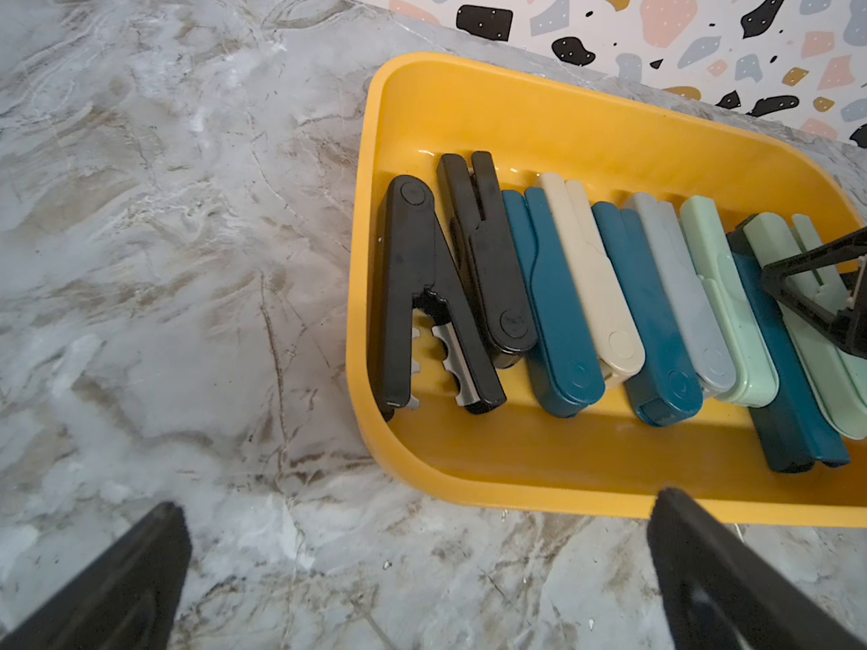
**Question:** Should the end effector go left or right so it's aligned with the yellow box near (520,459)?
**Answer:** right

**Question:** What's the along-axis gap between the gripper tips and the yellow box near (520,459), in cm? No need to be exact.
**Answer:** 11 cm

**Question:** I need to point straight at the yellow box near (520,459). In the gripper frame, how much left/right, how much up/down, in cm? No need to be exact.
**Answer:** right 6 cm, down 11 cm

